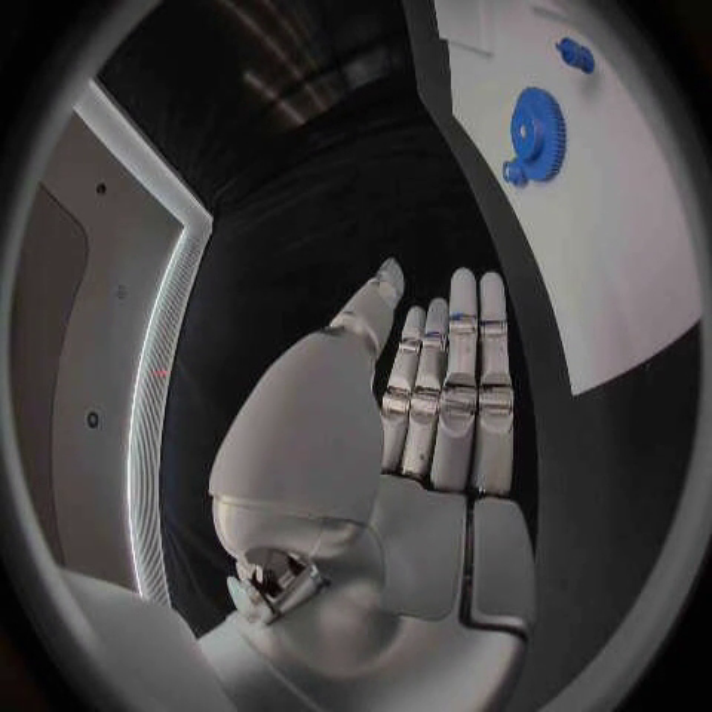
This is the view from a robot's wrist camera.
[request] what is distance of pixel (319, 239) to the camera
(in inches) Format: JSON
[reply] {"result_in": 32.9}
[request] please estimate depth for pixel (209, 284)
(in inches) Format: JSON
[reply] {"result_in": 43.9}
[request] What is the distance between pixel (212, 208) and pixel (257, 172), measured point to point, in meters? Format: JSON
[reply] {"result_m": 0.524}
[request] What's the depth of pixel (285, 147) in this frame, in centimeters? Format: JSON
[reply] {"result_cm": 91.4}
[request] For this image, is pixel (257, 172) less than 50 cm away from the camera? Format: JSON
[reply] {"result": false}
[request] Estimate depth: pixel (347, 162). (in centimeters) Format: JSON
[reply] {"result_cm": 88.4}
